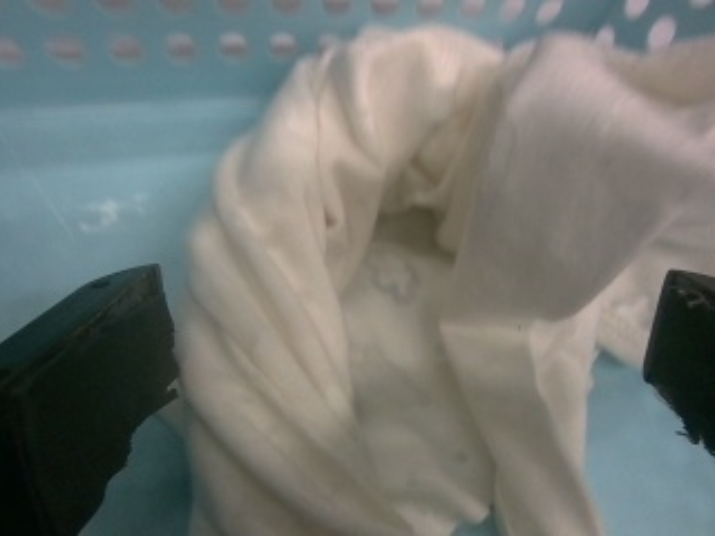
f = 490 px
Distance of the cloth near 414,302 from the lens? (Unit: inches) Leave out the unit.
5.5

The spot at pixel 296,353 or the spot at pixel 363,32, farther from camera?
spot at pixel 363,32

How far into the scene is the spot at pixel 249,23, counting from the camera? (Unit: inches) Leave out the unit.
5.6

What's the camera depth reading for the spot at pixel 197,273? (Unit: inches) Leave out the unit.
4.0

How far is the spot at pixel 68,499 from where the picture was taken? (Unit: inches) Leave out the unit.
2.4

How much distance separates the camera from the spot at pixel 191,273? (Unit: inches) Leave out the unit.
4.0

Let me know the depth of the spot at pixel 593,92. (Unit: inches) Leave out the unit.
3.1

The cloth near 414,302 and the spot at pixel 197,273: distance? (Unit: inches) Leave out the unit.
2.5

